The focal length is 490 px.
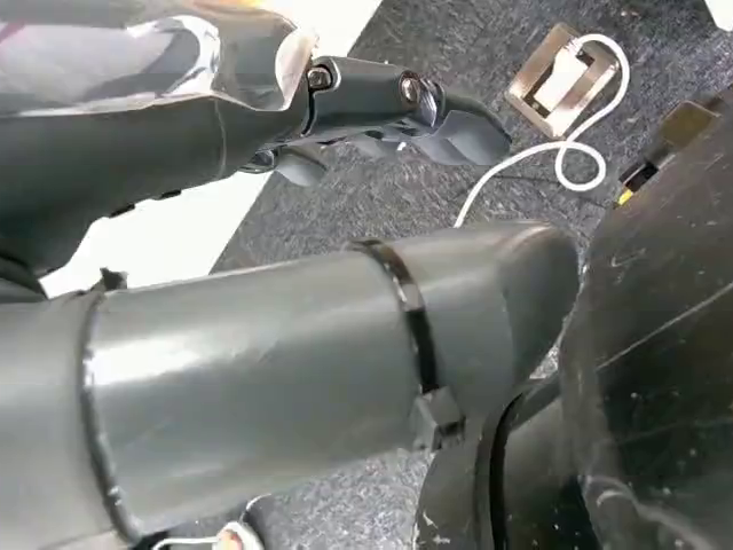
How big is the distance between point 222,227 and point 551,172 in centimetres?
71.9

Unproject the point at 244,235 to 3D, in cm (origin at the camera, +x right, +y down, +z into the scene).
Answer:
(-26.7, -8.7, 108.8)

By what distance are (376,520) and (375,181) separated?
1.811ft

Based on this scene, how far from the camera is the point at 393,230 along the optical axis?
0.799 meters

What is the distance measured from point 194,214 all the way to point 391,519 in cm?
69.0

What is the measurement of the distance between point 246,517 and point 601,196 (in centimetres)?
89.7

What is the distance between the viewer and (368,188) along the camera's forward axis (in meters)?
0.844

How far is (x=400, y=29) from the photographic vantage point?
83.4 centimetres

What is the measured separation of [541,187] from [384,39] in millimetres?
424

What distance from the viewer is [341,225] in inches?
34.63

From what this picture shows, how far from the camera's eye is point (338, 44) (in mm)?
895

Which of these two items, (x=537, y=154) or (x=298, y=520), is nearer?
(x=537, y=154)

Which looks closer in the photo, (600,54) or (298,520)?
(600,54)

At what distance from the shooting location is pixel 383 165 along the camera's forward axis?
0.825m

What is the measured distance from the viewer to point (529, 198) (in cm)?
63.9

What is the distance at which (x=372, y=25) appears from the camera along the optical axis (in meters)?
0.886

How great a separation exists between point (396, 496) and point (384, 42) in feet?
2.475

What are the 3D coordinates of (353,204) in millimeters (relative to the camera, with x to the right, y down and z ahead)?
(-23, -123, 863)

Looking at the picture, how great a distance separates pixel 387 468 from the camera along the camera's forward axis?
76.7cm

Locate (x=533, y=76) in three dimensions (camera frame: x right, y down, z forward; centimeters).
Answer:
(22.3, -26.6, 64.7)
